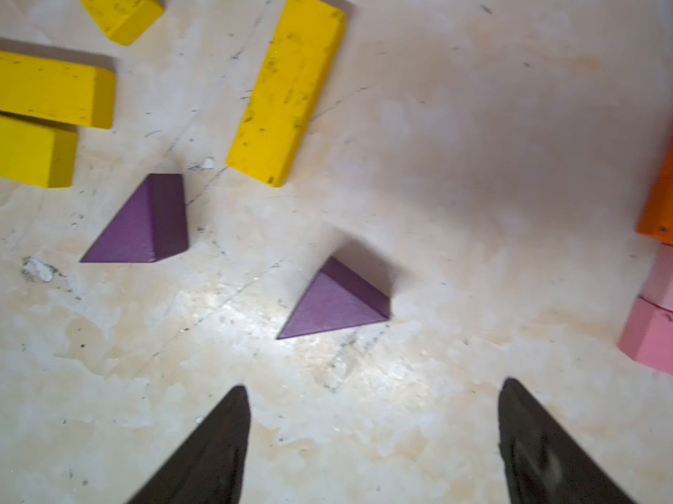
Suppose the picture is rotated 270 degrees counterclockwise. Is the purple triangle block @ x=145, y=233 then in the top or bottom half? Top.
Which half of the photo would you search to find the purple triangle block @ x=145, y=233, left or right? Left.
